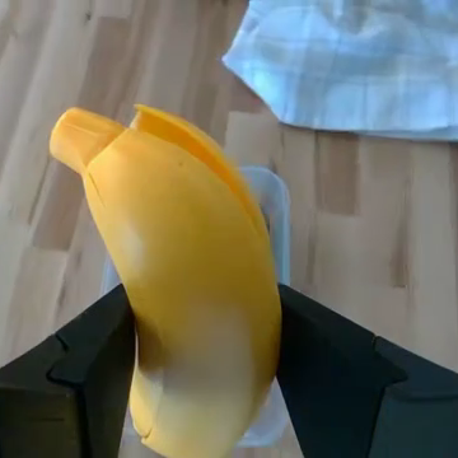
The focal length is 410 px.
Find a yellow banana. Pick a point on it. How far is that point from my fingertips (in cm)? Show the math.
Where the fingertips would meet: pixel (209, 304), depth ~ 11.0 cm
Yellow banana: pixel (181, 272), depth ~ 8.5 cm
Forward = object depth - fingertip depth = 8.5 - 11.0 = -2.5 cm
Right of the fingertips ~ -0.8 cm
Down from the fingertips ~ -1.1 cm
Distance = sqrt(forward**2 + right**2 + down**2) = sqrt((-2.5)**2 + (-0.8)**2 + (-1.1)**2) = 2.8 cm
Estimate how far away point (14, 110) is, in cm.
45.1
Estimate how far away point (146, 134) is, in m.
0.091
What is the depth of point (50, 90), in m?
0.457
